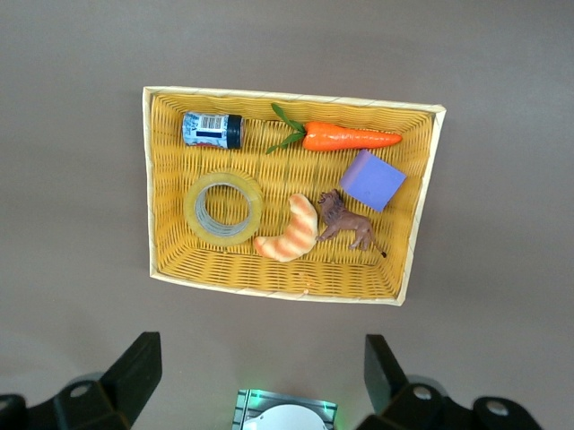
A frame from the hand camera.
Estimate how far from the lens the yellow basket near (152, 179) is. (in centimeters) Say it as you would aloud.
Forty-eight centimetres.
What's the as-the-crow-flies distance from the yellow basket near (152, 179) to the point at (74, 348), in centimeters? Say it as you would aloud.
Forty centimetres.
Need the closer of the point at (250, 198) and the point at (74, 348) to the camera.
The point at (250, 198).
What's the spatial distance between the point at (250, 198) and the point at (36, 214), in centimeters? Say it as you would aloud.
Thirty-seven centimetres.
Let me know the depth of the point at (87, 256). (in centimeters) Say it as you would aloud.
Fifty-nine centimetres.
